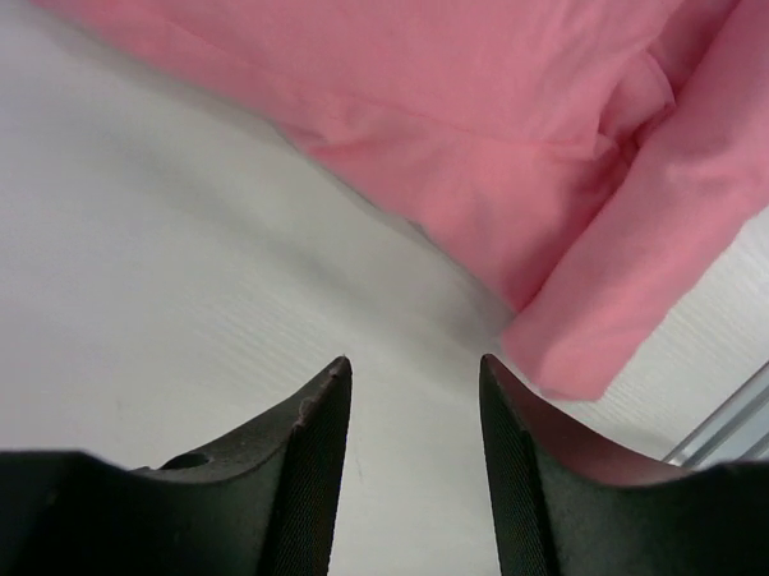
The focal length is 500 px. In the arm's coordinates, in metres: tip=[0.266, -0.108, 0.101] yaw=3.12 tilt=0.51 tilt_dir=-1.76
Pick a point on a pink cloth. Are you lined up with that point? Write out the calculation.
Pink cloth: pixel (583, 144)
Going straight down, the gripper lands at: (394, 268)
Offset right in the picture ≈ 0.080 m
Offset up in the picture ≈ 0.056 m
Picture right, in the arm's axes = (cos(yaw), sin(yaw)) = (cos(3.12), sin(3.12)) = (-1.000, 0.022)
Picture up, in the arm's axes = (-sin(yaw), cos(yaw)) = (-0.022, -1.000)
Move = offset right · picture right + offset up · picture up = 0.080 · (-1.000, 0.022) + 0.056 · (-0.022, -1.000) = (-0.081, -0.054) m
New position = tip + move = (0.266, -0.108) + (-0.081, -0.054) = (0.185, -0.162) m
Length of the move = √((-0.081)² + (-0.054)²) = 0.097 m
Lined up (within 0.02 m)? 0.097 ≥ 0.02, so no
